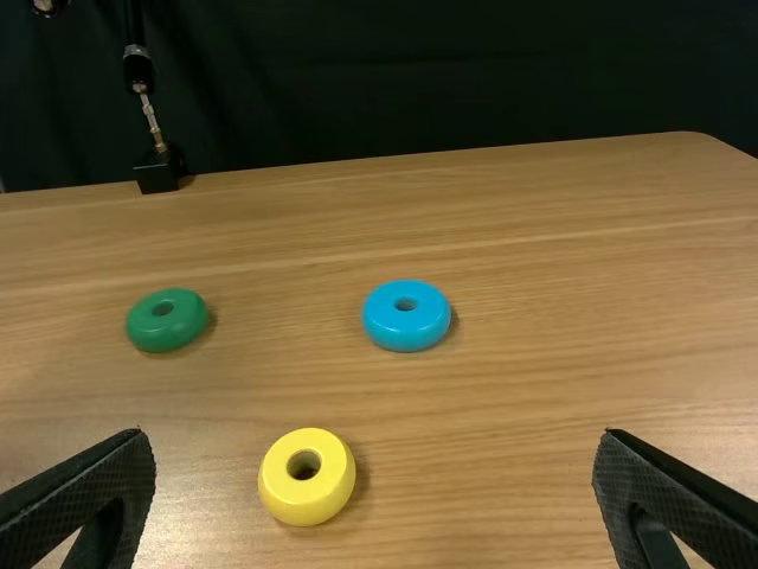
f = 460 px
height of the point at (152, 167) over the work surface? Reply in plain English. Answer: The point at (152, 167) is 3.1 centimetres above the work surface.
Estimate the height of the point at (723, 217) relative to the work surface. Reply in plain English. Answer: The point at (723, 217) is 0.0 centimetres above the work surface.
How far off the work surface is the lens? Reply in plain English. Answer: The camera is 22.7 centimetres above the work surface.
